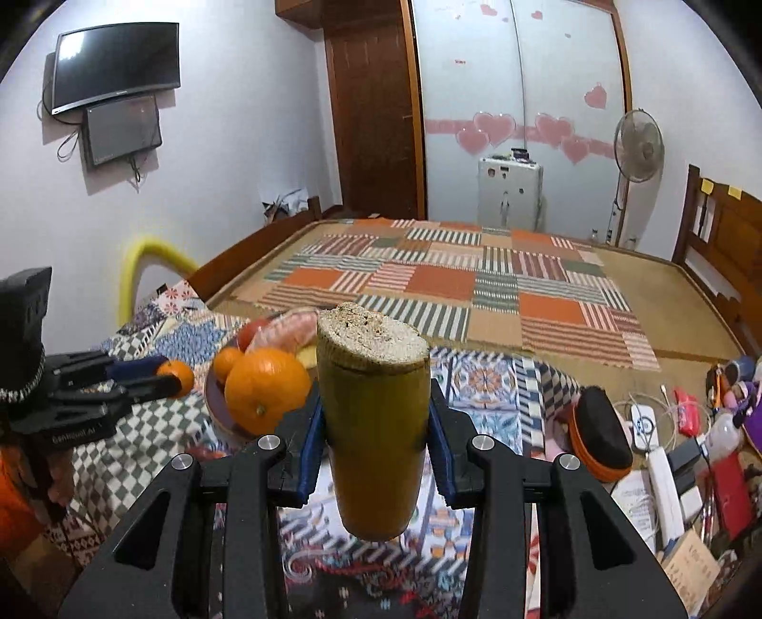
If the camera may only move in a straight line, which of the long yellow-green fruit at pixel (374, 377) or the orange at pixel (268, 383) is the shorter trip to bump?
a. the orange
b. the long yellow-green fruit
b
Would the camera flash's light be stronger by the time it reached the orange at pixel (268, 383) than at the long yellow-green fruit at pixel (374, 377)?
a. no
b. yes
a
